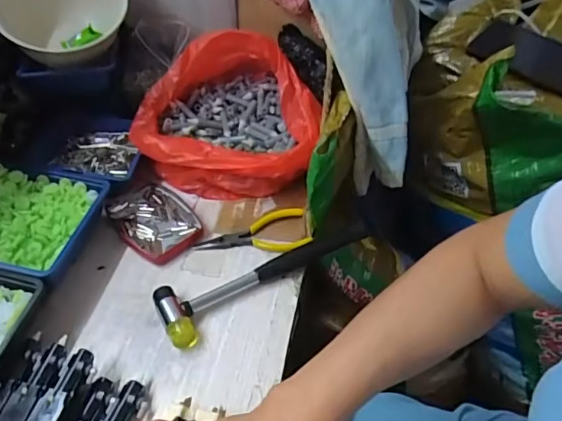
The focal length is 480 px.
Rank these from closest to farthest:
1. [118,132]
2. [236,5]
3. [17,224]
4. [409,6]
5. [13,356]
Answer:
[13,356] < [17,224] < [409,6] < [118,132] < [236,5]

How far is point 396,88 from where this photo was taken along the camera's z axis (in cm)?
54.9

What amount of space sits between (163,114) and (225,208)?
186 mm

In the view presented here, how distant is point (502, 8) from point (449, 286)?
53.8cm

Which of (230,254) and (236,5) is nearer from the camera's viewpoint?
(230,254)

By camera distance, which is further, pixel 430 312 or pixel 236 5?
pixel 236 5

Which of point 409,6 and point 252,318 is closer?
point 252,318

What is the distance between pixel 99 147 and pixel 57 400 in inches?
13.83

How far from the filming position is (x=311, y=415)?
344mm

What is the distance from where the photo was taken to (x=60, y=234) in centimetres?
50.2

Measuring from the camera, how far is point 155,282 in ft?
1.662

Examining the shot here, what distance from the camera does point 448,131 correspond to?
61.0 centimetres

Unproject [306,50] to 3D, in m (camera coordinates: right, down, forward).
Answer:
(0.033, -0.218, 0.651)

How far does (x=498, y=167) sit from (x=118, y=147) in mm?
479

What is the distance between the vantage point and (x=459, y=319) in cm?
36.7

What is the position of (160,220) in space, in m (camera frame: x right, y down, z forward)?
(-0.145, 0.012, 0.568)

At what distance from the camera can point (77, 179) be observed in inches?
21.35

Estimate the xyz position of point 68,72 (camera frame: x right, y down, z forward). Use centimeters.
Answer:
(-27.0, -17.6, 58.0)

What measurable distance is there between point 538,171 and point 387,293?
318mm

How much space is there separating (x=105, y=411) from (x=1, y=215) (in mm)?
248

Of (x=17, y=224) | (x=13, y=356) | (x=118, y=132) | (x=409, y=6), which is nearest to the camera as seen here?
(x=13, y=356)

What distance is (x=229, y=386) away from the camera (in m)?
0.424

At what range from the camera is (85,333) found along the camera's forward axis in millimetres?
474
